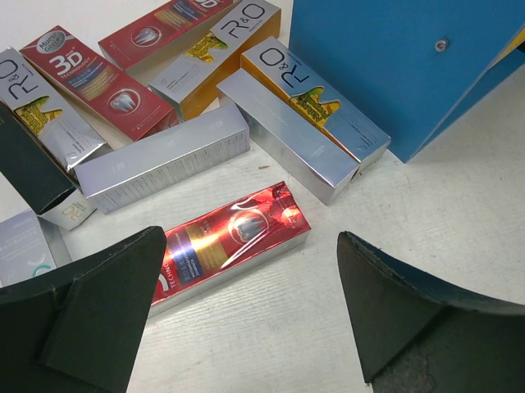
1. Would you need to subtract from the red box seen at column 74, row 67's x-coordinate to reach the centre's x?
No
2. In a left-to-right scan of the image, is the red box seen at column 74, row 67 met before or after the midpoint?
Before
